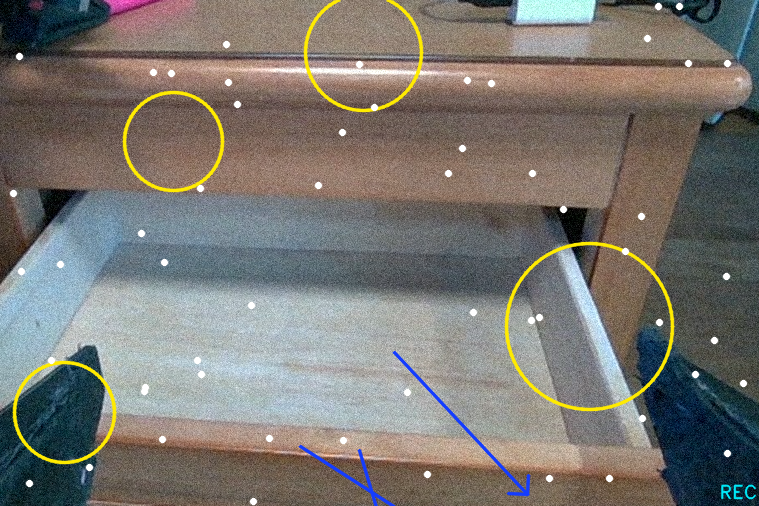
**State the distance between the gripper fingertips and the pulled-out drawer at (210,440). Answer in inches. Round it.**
7 inches

